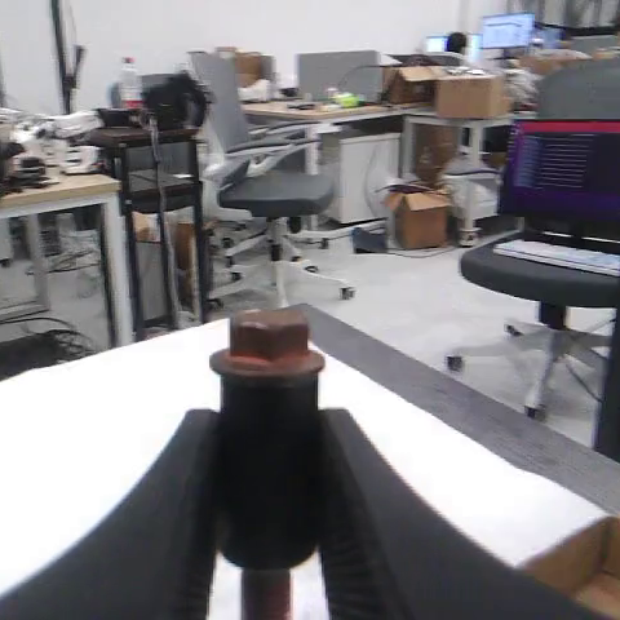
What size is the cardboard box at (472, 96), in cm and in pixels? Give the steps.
True span: about 34.9 cm
Opposite edges: (437, 96), (505, 96)
Apparent span = 505 - 437 = 68 px
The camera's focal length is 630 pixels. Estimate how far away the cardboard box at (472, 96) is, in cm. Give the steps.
Depth = focal length * true span / apparent span = 630 * 34.9 / 68 = 323.3 cm
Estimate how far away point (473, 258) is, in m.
1.962
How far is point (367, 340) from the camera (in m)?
0.743
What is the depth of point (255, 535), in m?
0.105
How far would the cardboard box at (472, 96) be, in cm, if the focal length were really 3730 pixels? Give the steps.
Depth = focal length * true span / apparent span = 3730 * 34.9 / 68 = 1914.4 cm
